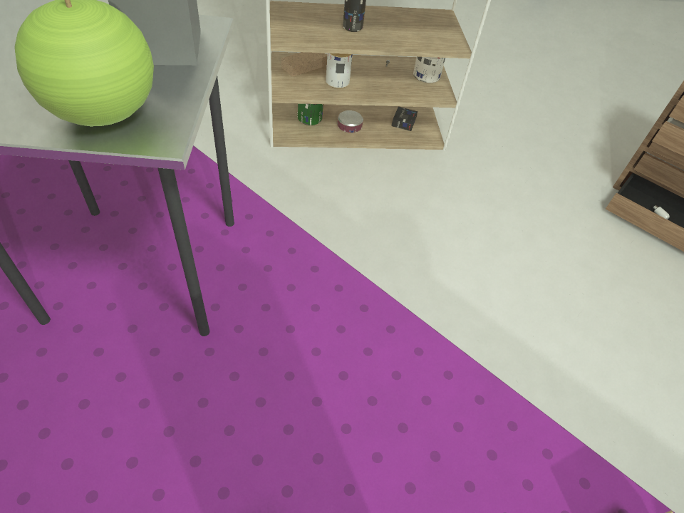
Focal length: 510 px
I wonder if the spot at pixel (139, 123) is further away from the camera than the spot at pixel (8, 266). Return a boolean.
False
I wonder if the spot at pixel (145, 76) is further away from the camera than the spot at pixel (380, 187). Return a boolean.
False
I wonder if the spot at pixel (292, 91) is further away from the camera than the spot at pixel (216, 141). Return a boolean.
True
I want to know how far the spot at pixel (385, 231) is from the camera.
The camera is 1463 millimeters from the spot at pixel (385, 231).
